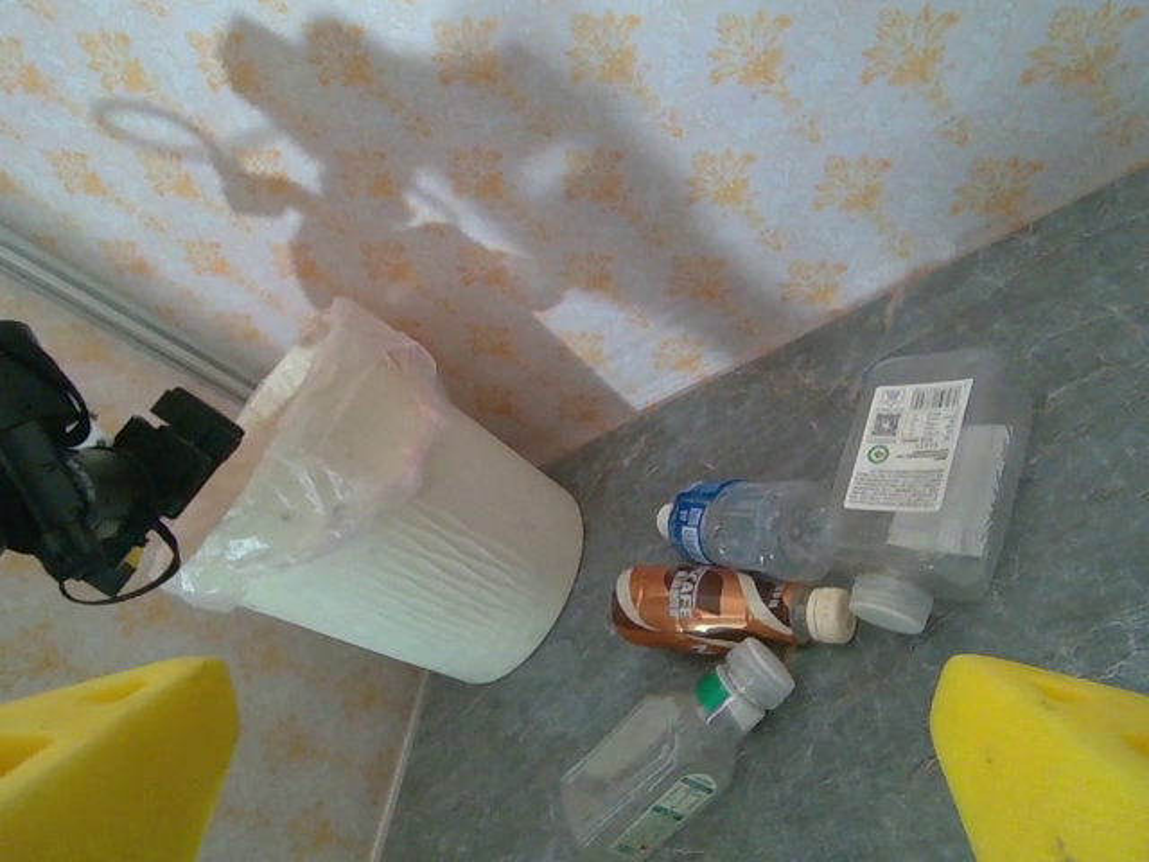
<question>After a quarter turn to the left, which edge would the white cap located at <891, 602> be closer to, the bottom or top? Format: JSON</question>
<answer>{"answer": "top"}</answer>
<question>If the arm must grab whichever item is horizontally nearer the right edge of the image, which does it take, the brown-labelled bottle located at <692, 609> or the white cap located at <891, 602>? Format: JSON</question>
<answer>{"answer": "the white cap"}</answer>
